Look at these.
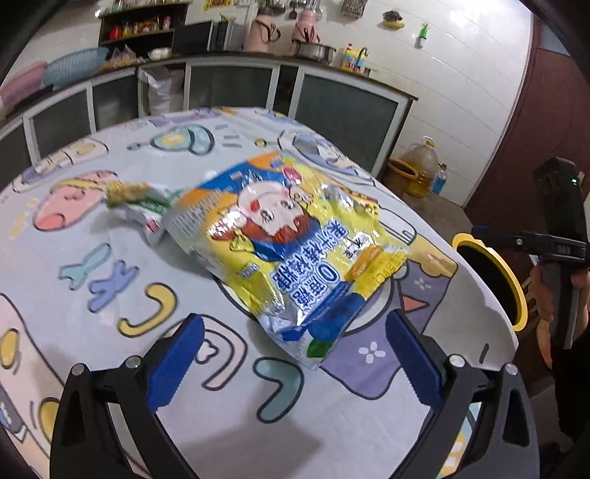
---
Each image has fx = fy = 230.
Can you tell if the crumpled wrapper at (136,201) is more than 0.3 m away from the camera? Nope.
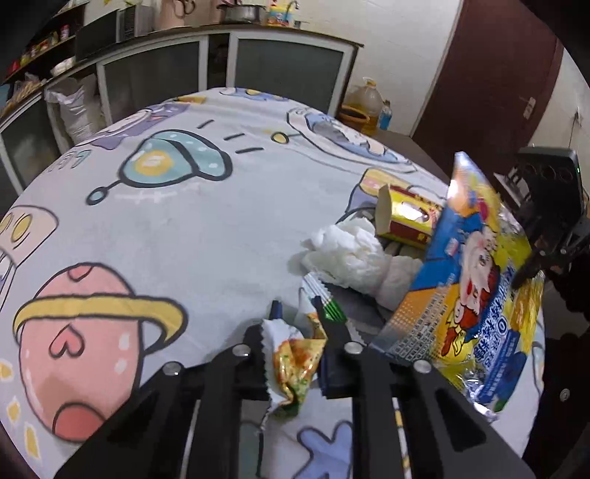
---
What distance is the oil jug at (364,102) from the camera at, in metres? 1.434 m.
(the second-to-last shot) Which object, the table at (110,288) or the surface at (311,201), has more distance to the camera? The surface at (311,201).
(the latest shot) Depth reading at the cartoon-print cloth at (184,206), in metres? 0.184 m.
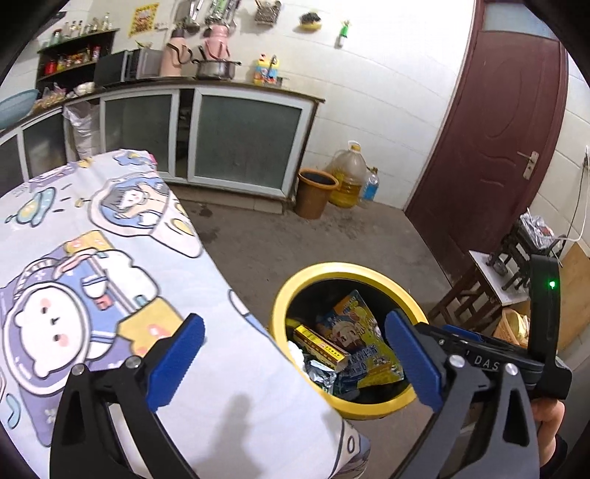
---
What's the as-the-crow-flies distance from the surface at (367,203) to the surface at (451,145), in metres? 0.935 m.
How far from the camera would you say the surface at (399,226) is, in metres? 1.752 m.
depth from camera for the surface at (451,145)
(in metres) 1.370 m.
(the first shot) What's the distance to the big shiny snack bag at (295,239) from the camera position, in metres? 0.193 m.
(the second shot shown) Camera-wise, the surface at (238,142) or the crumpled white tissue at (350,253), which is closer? The crumpled white tissue at (350,253).
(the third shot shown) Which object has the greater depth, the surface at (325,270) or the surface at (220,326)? The surface at (325,270).
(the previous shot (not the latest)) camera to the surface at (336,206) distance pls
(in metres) 0.217 m.
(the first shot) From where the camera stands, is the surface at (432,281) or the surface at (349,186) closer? The surface at (432,281).
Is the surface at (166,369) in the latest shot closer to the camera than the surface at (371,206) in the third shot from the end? Yep.
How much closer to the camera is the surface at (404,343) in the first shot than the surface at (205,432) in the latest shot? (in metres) 0.038 m.
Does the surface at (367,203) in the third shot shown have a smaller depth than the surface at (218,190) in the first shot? Nope.
